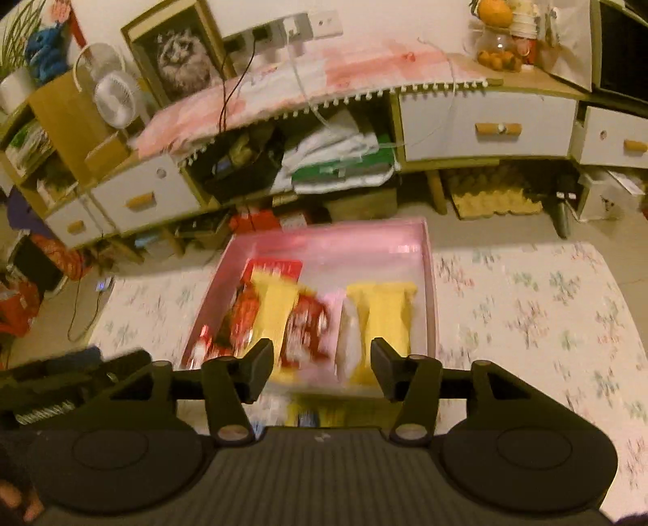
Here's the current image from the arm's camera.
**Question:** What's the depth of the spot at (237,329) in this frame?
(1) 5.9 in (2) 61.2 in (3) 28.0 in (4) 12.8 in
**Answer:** (4)

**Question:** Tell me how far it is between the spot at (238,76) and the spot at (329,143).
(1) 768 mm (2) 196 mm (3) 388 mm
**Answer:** (3)

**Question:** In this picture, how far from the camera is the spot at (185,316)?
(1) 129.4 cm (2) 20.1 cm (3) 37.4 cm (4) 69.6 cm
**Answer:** (3)

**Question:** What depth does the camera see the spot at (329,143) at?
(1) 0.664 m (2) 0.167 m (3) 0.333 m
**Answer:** (1)

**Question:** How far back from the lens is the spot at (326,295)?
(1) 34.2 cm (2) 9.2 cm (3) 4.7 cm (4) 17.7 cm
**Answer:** (1)

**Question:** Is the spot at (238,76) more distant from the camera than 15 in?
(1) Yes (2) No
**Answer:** (1)

